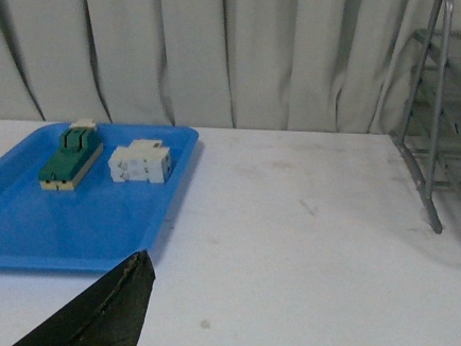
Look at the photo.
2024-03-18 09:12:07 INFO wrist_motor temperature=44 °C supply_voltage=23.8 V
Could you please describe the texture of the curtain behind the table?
The curtain has vertical folds running down it.

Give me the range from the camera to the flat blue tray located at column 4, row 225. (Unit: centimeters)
51.9 cm

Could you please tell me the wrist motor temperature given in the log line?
44 °C

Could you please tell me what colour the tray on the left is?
The tray is blue.

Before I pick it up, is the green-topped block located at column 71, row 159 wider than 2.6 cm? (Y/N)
Y

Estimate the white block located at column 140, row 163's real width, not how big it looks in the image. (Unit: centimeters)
8.2 cm

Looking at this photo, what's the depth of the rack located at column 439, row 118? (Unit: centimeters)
52.5 cm

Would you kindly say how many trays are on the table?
There is one tray on the table.

